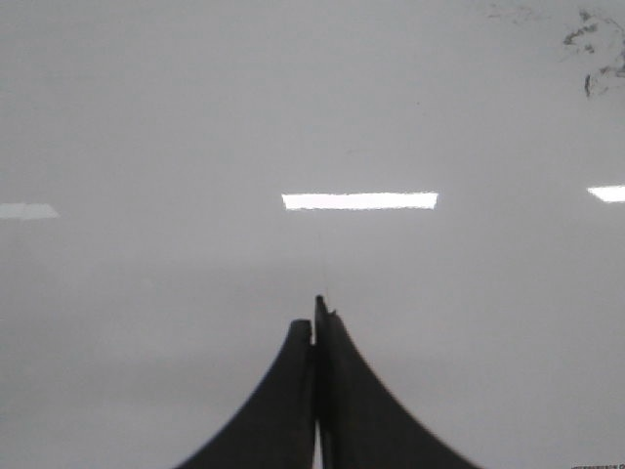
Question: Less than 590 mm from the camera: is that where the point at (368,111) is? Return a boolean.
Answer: true

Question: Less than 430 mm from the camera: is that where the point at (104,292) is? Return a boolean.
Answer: true

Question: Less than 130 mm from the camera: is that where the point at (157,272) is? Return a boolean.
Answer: false

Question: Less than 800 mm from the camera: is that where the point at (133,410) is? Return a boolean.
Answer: true

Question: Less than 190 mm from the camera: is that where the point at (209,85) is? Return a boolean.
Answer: false

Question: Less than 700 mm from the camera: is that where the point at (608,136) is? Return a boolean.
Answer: true

